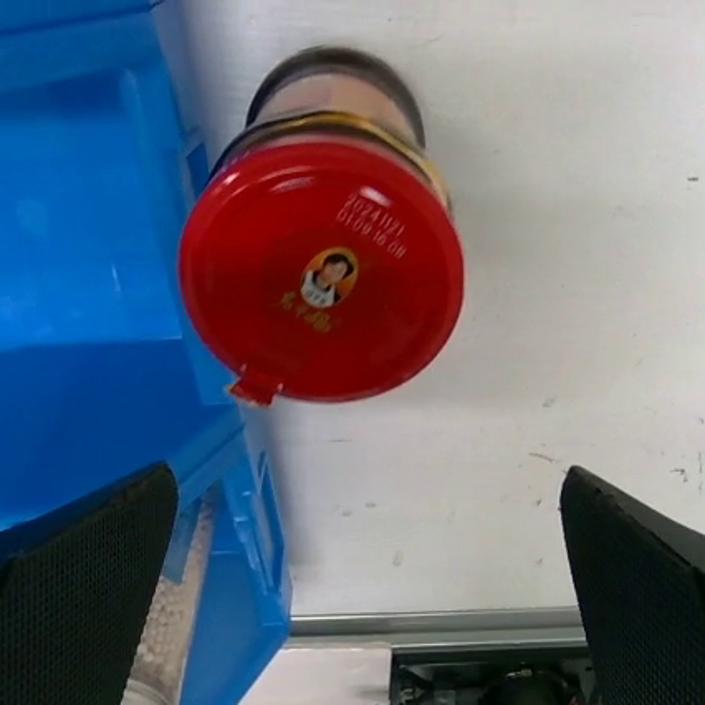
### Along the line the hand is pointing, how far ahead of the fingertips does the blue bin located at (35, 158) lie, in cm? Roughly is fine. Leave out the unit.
15

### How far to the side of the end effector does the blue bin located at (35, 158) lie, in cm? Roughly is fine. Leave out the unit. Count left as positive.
+14

